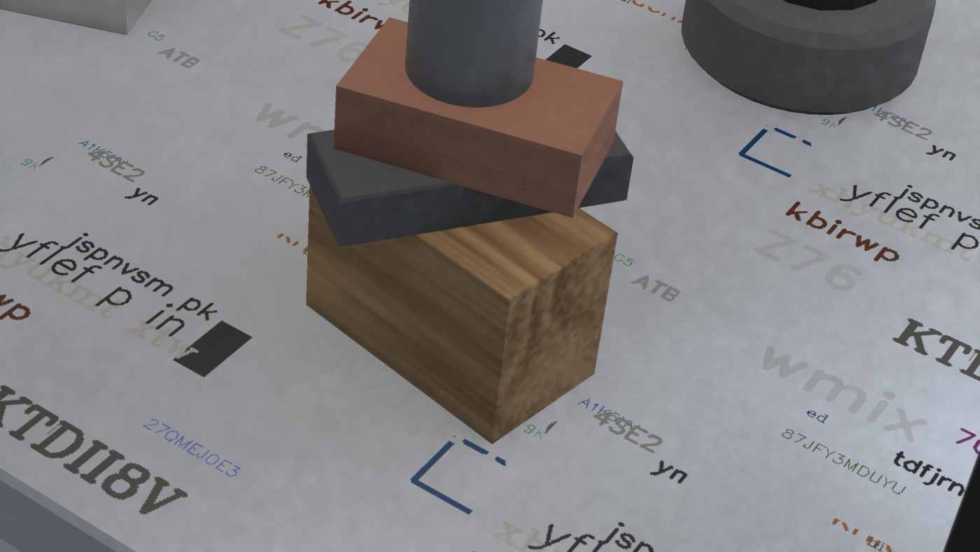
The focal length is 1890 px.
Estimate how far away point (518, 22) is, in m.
0.496
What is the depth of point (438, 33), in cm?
49.7
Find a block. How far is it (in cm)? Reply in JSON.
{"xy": [473, 309], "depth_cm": 52.3}
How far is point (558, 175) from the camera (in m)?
0.504
